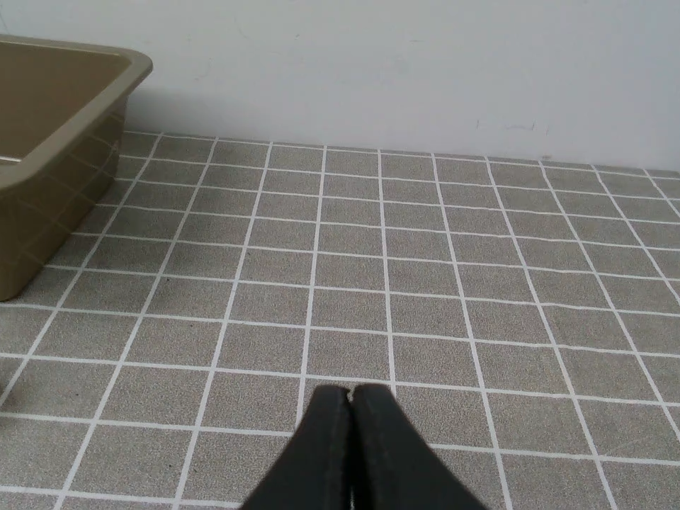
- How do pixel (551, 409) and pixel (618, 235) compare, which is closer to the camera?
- Pixel (551, 409)
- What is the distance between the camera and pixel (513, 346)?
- Around 37.5 centimetres
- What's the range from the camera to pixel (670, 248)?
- Around 47.8 centimetres
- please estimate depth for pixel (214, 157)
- Around 55.0 centimetres
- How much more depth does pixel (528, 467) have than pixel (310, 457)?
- Around 21.6 centimetres
